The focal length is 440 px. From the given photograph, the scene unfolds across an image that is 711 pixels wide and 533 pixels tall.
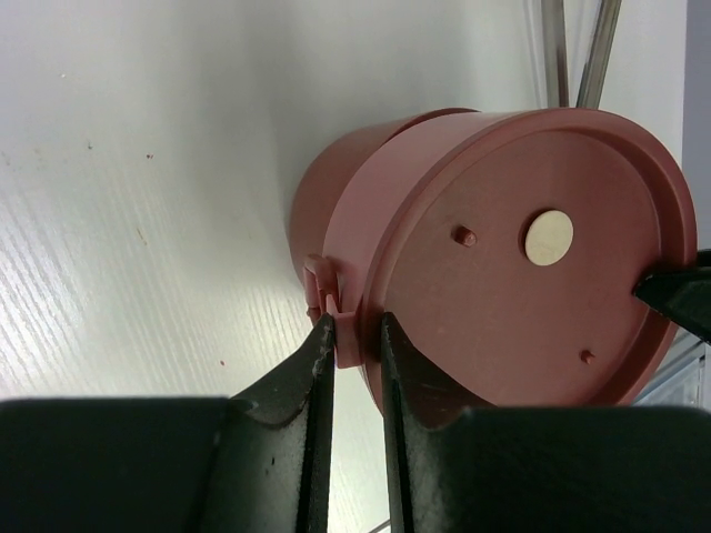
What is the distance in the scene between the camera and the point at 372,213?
147 mm

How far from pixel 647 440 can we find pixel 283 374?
0.071 meters

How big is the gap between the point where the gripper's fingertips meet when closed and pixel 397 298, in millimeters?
16

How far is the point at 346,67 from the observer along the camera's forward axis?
0.957 feet

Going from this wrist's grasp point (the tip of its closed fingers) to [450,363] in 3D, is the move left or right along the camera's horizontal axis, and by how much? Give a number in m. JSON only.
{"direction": "right", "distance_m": 0.036}

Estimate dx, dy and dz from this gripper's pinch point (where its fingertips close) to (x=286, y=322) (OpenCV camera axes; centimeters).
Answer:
(-5.1, 1.9, 15.7)

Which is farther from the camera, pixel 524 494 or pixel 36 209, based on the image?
pixel 36 209

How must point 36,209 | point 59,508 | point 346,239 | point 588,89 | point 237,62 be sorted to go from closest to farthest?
point 59,508
point 346,239
point 36,209
point 237,62
point 588,89

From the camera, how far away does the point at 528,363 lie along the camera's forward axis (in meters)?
0.184

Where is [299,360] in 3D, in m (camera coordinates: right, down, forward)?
(-0.014, 0.021, 0.100)

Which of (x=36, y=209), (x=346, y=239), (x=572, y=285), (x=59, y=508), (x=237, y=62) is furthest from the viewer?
(x=237, y=62)

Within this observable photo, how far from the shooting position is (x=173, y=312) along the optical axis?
26.8cm

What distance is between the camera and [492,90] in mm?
355

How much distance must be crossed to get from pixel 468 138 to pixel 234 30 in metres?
0.189

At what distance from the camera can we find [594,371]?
0.650 ft

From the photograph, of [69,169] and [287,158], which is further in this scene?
[287,158]

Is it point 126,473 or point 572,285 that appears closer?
point 126,473

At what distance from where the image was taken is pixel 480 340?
0.171 meters

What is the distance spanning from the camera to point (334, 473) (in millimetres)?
350

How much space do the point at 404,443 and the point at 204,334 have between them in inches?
9.62

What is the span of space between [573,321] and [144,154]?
0.238 meters

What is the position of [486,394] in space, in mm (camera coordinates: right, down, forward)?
(52, 53, 181)

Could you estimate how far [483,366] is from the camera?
176 mm

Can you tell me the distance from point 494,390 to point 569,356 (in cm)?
3.9

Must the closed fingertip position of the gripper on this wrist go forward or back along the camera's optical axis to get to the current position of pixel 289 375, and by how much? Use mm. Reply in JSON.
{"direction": "back", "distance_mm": 58}

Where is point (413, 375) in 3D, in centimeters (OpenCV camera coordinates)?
(1.1, 2.2, 9.0)

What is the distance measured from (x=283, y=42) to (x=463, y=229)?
0.630 feet
